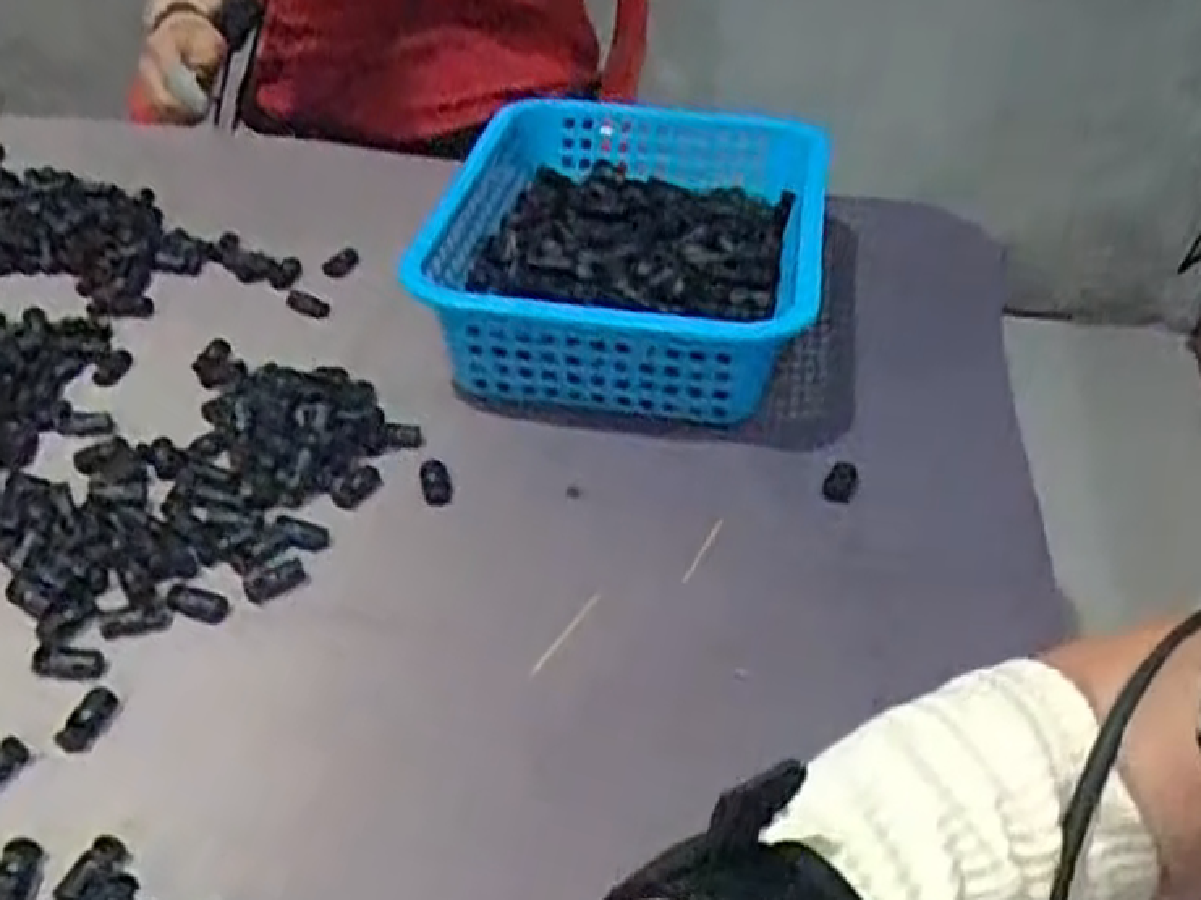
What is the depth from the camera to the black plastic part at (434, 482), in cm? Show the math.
Opposite edges: (431, 459), (441, 506)
True size across the line of sight ≈ 2.4 cm
Apparent size = √((441 − 431)² + (506 − 459)²) = 48 px
Focal length ≈ 1280 px
Depth = focal length × true size ÷ apparent size = 1280 × 2.4 ÷ 48 = 64.0 cm
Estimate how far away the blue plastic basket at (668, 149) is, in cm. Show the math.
Opposite edges: (399, 261), (821, 261)
True size across the line of sight ≈ 26.0 cm
Apparent size = 821 − 399 = 422 px
Depth = focal length × true size ÷ apparent size = 1280 × 26.0 ÷ 422 = 78.9 cm
